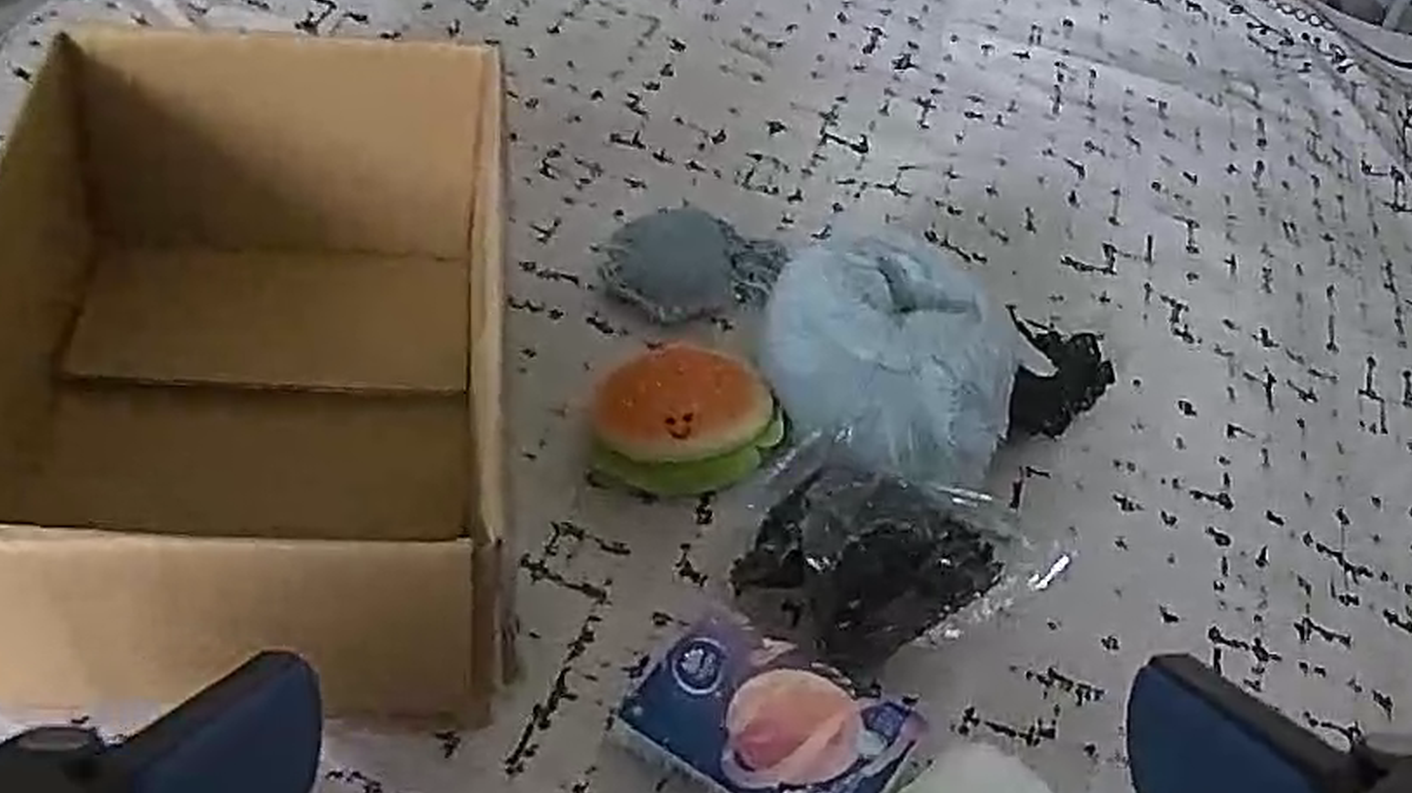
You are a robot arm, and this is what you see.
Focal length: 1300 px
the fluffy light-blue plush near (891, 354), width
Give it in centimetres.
My estimate is 8.0 centimetres.
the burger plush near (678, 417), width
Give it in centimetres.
My estimate is 5.9 centimetres.
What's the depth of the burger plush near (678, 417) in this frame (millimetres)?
Roughly 397 millimetres.
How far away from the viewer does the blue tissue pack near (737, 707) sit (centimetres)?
Around 33.3 centimetres.
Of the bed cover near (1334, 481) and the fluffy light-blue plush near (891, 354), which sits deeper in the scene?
My answer is the bed cover.
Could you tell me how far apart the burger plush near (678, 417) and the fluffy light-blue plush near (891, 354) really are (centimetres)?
Around 6.8 centimetres.
